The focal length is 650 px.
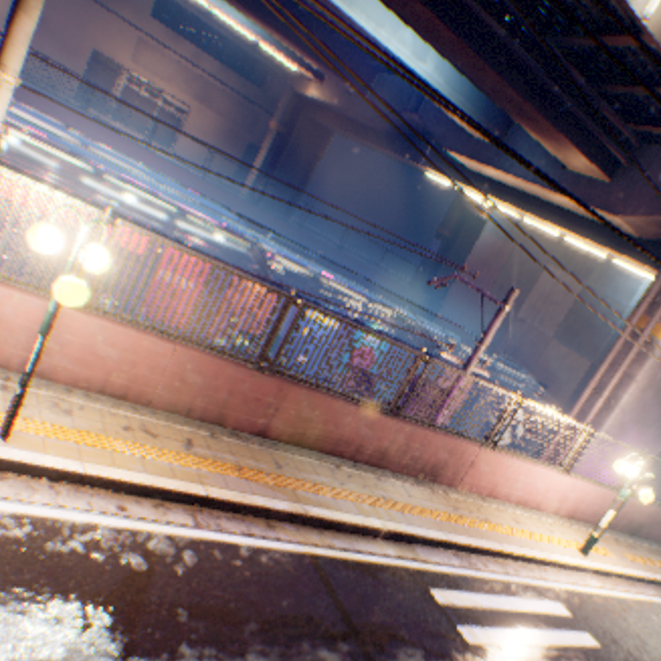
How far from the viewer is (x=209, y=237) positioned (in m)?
33.0

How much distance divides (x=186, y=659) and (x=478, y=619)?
447cm

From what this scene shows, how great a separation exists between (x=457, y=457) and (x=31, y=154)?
23.8 m

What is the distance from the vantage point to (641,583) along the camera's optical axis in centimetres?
1301

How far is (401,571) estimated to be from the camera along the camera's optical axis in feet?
28.5

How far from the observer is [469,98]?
21.8 metres

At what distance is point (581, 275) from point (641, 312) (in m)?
15.7

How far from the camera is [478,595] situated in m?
9.00

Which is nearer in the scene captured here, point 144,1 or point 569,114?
point 569,114

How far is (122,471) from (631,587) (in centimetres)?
1081

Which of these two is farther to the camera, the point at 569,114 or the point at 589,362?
the point at 589,362

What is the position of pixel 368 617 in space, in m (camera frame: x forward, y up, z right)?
(7.25, -3.41, 0.45)

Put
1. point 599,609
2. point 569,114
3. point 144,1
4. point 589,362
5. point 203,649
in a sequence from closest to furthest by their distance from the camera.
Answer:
point 203,649
point 599,609
point 569,114
point 589,362
point 144,1

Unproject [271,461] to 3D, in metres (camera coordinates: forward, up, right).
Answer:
(9.67, -1.99, -0.81)

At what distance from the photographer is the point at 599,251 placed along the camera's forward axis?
66.6 feet

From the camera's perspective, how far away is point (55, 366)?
8.81m

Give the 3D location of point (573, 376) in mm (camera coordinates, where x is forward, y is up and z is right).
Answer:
(29175, -2196, 11522)

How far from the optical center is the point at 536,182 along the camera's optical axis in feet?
68.0

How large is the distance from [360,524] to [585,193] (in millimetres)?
13807

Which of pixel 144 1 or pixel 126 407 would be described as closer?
pixel 126 407

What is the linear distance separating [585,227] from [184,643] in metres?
18.4

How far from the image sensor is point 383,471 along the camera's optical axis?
11.3 m

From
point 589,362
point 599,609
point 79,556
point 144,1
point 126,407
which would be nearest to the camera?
point 79,556
